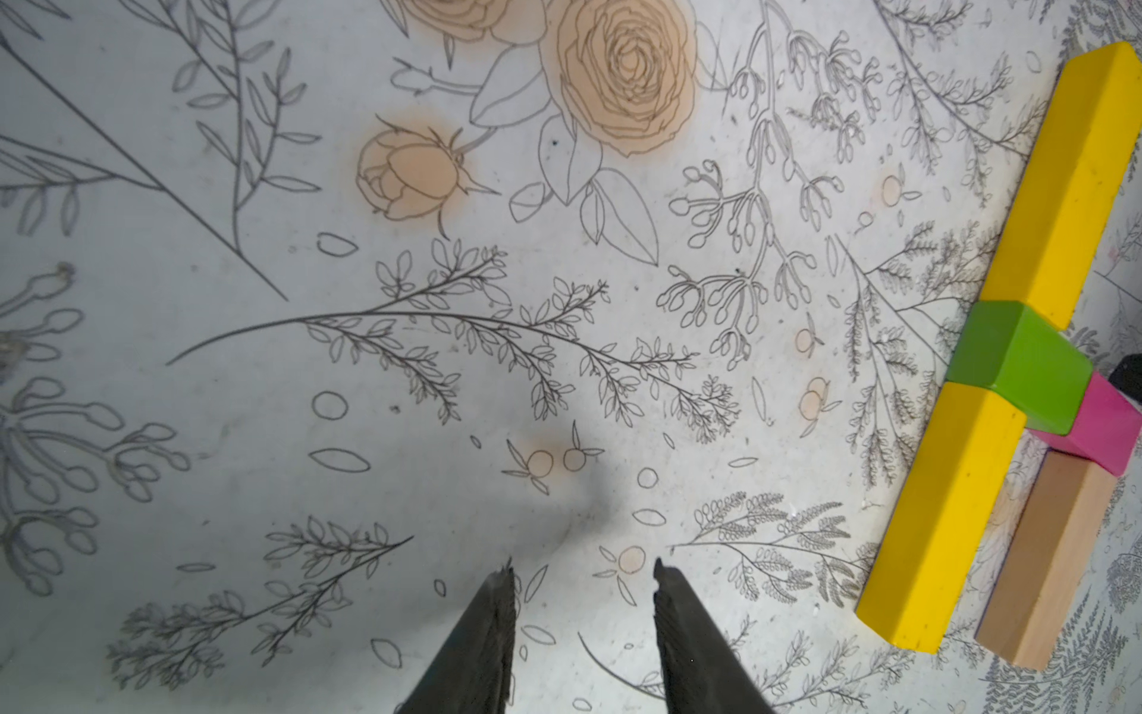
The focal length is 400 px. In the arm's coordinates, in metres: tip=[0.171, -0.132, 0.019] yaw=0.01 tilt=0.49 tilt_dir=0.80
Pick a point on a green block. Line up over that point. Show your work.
Green block: at (1013, 358)
Spot straight below the gripper: (560, 558)
Gap right in the image ~ 0.160 m
Gap up in the image ~ 0.044 m
Image right, in the arm's axes = (cos(yaw), sin(yaw)) = (cos(0.01), sin(0.01)) = (1.000, 0.010)
Image up, in the arm's axes = (-sin(yaw), cos(yaw)) = (-0.010, 1.000)
Move = gap right * image right + gap up * image up = 0.160 * (1.000, 0.010) + 0.044 * (-0.010, 1.000) = (0.160, 0.046) m
Goal = tip + move = (0.171, -0.132) + (0.160, 0.046) = (0.331, -0.086) m
Distance to move = sqrt(0.160**2 + 0.046**2) = 0.166 m
Already lined up (within 0.02 m)? 0.166 >= 0.02, so no
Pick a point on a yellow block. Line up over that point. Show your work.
Yellow block: at (949, 492)
Spot straight below the gripper: (560, 558)
Gap right in the image ~ 0.138 m
Gap up in the image ~ 0.001 m
Image right, in the arm's axes = (cos(yaw), sin(yaw)) = (cos(0.01), sin(0.01)) = (1.000, 0.010)
Image up, in the arm's axes = (-sin(yaw), cos(yaw)) = (-0.010, 1.000)
Move = gap right * image right + gap up * image up = 0.138 * (1.000, 0.010) + 0.001 * (-0.010, 1.000) = (0.138, 0.002) m
Goal = tip + move = (0.171, -0.132) + (0.138, 0.002) = (0.309, -0.130) m
Distance to move = sqrt(0.138**2 + 0.002**2) = 0.138 m
Already lined up (within 0.02 m)? 0.138 >= 0.02, so no
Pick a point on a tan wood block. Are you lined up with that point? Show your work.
Tan wood block: at (1041, 588)
Spot straight below the gripper: (560, 558)
Gap right in the image ~ 0.216 m
Gap up in the image ~ -0.054 m
Image right, in the arm's axes = (cos(yaw), sin(yaw)) = (cos(0.01), sin(0.01)) = (1.000, 0.010)
Image up, in the arm's axes = (-sin(yaw), cos(yaw)) = (-0.010, 1.000)
Move = gap right * image right + gap up * image up = 0.216 * (1.000, 0.010) + (-0.054) * (-0.010, 1.000) = (0.217, -0.052) m
Goal = tip + move = (0.171, -0.132) + (0.217, -0.052) = (0.388, -0.184) m
Distance to move = sqrt(0.217**2 + (-0.052)**2) = 0.223 m
Lined up (within 0.02 m)? 0.223 >= 0.02, so no
